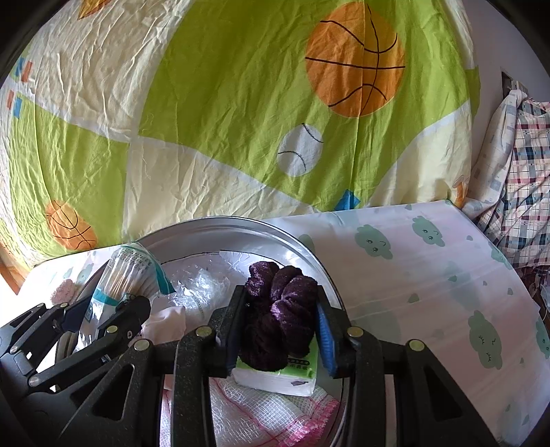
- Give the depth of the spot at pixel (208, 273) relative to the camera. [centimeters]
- That's 23.4 cm.
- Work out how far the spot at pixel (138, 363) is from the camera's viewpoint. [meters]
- That's 0.053 m.
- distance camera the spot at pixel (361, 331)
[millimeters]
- I'd say 75 mm.
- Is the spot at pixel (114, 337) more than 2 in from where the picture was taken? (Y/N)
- Y.
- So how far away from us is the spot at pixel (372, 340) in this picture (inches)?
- Looks like 2.7 in.
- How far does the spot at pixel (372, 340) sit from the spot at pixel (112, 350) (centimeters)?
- They're about 12.2 cm apart.
